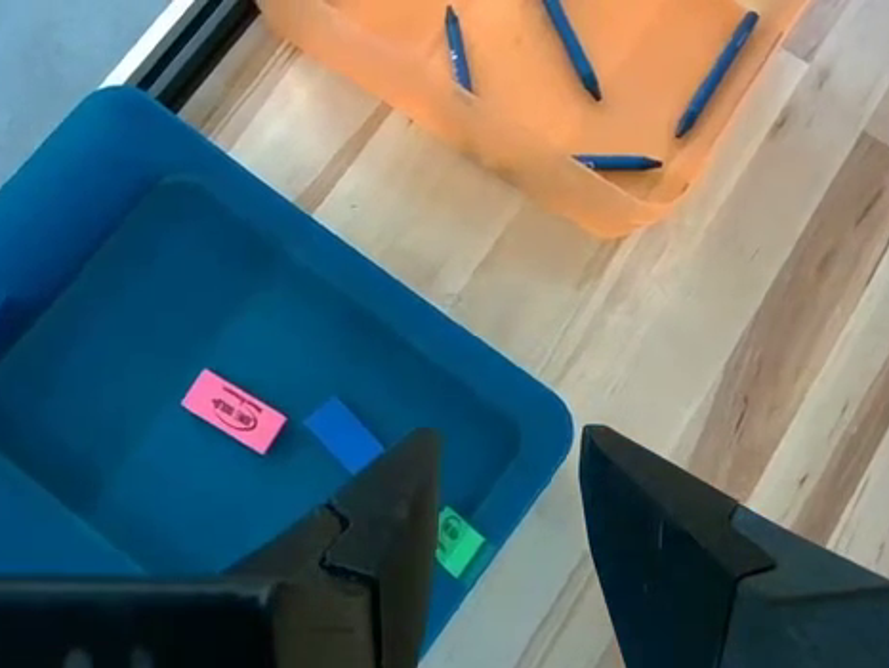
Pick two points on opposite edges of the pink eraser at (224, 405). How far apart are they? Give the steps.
True size ≈ 4.8 cm
Endpoints: (193, 386), (274, 436)
Size in the image = √((274 − 193)² + (436 − 386)²) = 95 px
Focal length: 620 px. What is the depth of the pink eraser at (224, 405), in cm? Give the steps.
Depth = focal length × true size ÷ size in the image = 620 × 4.8 ÷ 95 = 31.3 cm
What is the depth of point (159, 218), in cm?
32.2
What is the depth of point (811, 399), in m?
0.32
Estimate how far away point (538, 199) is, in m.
0.33
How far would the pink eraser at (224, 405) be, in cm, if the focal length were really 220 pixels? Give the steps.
Depth = focal length × true size ÷ size in the image = 220 × 4.8 ÷ 95 = 11.1 cm
